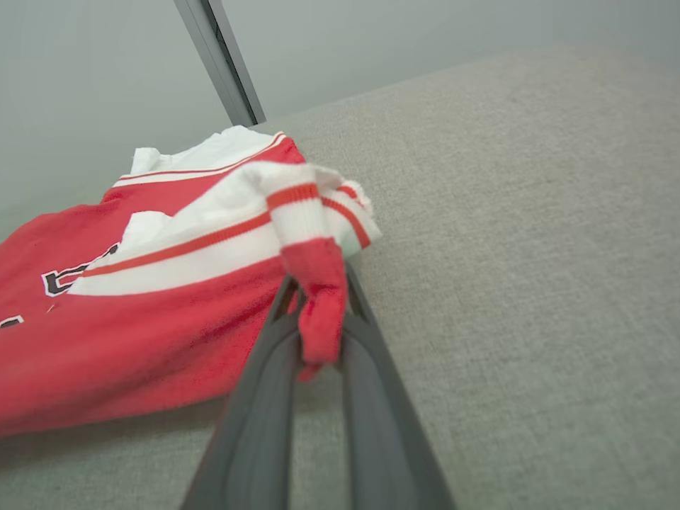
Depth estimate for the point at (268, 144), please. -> Around 27.9 centimeters.
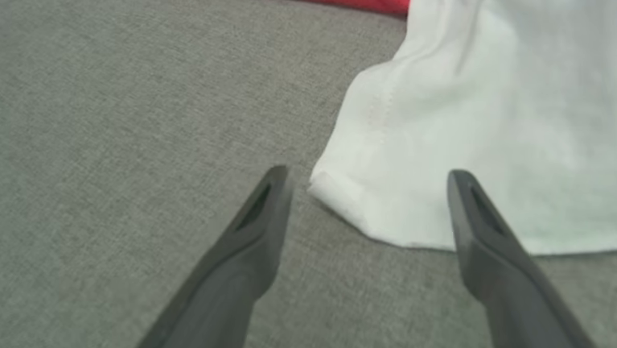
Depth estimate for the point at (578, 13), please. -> Around 9.6 centimeters.
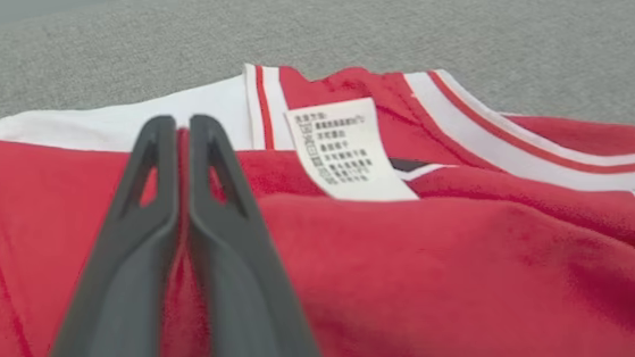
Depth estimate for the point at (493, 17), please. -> Around 33.1 centimeters.
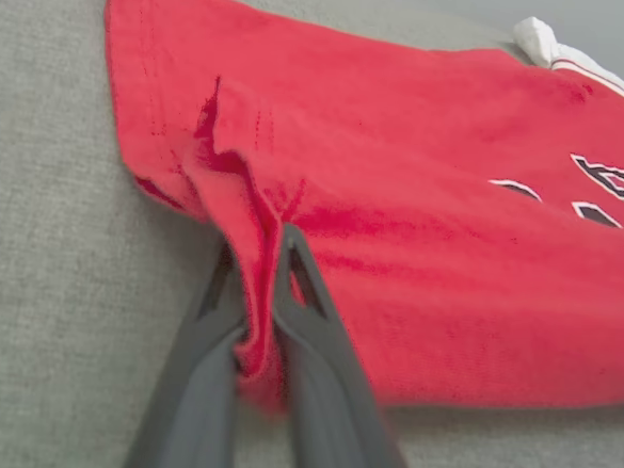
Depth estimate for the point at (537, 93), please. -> Around 29.6 centimeters.
